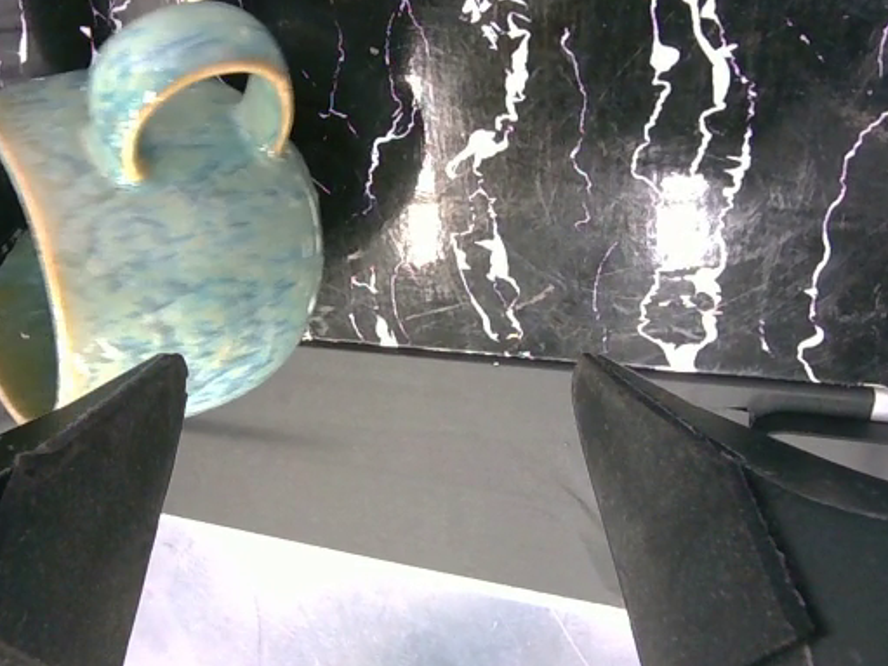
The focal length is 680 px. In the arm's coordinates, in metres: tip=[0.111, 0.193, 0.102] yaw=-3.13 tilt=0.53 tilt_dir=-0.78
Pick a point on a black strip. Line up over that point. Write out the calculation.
Black strip: pixel (822, 425)
Where the gripper would land: (488, 216)
Gap right in the picture ≈ 0.112 m
Gap up in the picture ≈ -0.055 m
Picture right, in the arm's axes = (cos(yaw), sin(yaw)) = (cos(-3.13), sin(-3.13)) = (-1.000, -0.012)
Picture up, in the arm's axes = (-sin(yaw), cos(yaw)) = (0.012, -1.000)
Move = gap right * picture right + gap up * picture up = 0.112 * (-1.000, -0.012) + (-0.055) * (0.012, -1.000) = (-0.113, 0.054) m
Goal = tip + move = (0.111, 0.193) + (-0.113, 0.054) = (-0.002, 0.247) m
Distance to move = sqrt((-0.113)^2 + 0.054^2) = 0.125 m
Lined up already (within 0.02 m)? 0.125 >= 0.02, so no
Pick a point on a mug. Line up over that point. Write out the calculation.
Mug: pixel (153, 242)
Where the gripper would land: (488, 216)
Gap right in the picture ≈ -0.060 m
Gap up in the picture ≈ 0.020 m, ignoring height (the point only appears below the landing spot because of the viewpoint)
Picture right, in the arm's axes = (cos(yaw), sin(yaw)) = (cos(-3.13), sin(-3.13)) = (-1.000, -0.012)
Picture up, in the arm's axes = (-sin(yaw), cos(yaw)) = (0.012, -1.000)
Move = gap right * picture right + gap up * picture up = -0.060 * (-1.000, -0.012) + 0.020 * (0.012, -1.000) = (0.060, -0.019) m
Goal = tip + move = (0.111, 0.193) + (0.060, -0.019) = (0.171, 0.174) m
Distance to move = sqrt(0.060^2 + (-0.019)^2) = 0.063 m
Lined up already (within 0.02 m)? 0.063 >= 0.02, so no
